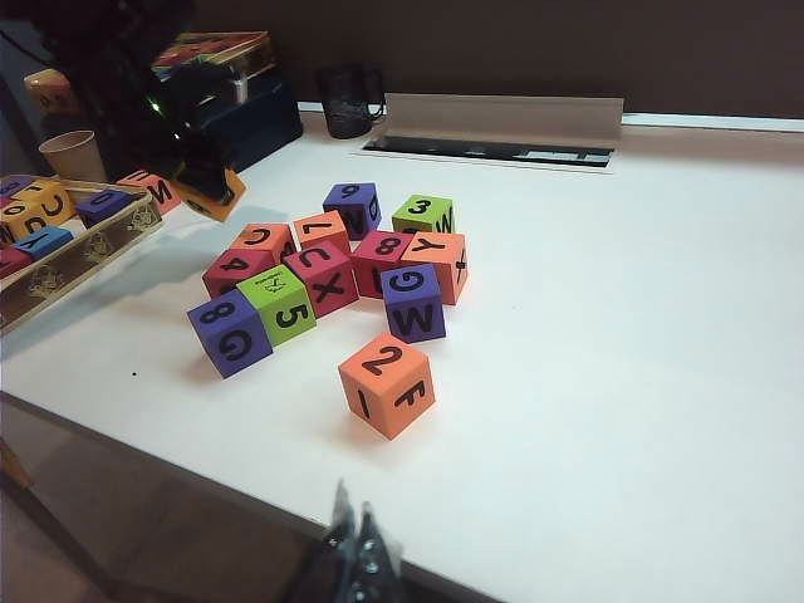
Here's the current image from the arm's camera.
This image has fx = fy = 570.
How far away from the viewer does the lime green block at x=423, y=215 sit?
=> approximately 605 mm
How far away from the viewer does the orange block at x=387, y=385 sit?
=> approximately 415 mm
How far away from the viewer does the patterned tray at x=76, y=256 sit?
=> approximately 680 mm
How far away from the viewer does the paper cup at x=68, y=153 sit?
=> approximately 810 mm
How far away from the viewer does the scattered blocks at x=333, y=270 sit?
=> approximately 553 mm
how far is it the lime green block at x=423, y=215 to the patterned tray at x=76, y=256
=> approximately 419 mm
